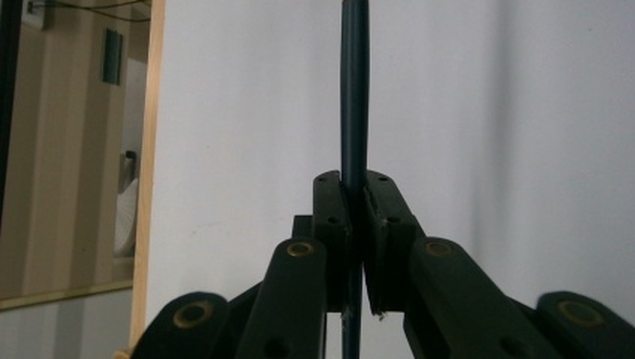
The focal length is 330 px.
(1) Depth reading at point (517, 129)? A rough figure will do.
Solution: About 14 cm
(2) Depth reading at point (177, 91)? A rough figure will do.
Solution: About 35 cm
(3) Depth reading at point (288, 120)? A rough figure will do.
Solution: About 23 cm
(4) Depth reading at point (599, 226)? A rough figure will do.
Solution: About 12 cm
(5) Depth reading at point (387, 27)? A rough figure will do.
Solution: About 18 cm
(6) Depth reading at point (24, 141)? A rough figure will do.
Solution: About 104 cm
